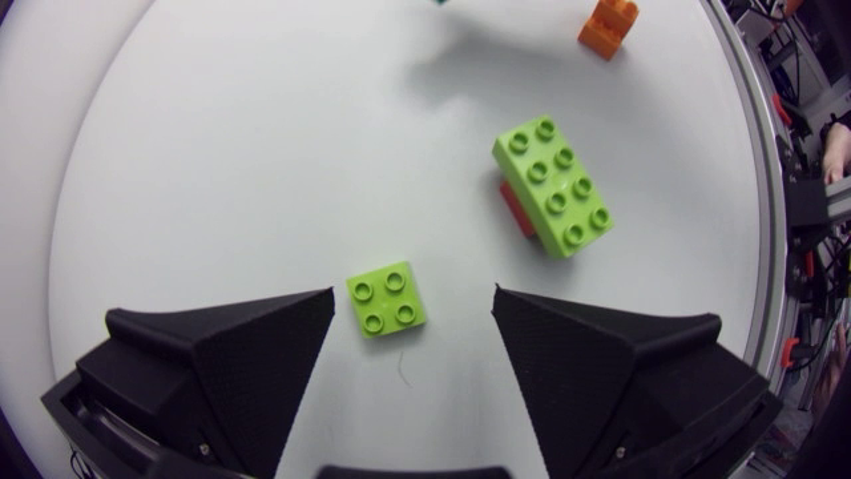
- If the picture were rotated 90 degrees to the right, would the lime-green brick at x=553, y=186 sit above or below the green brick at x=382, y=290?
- below
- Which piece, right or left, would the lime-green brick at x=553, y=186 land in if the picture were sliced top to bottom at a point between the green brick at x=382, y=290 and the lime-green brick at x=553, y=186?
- right
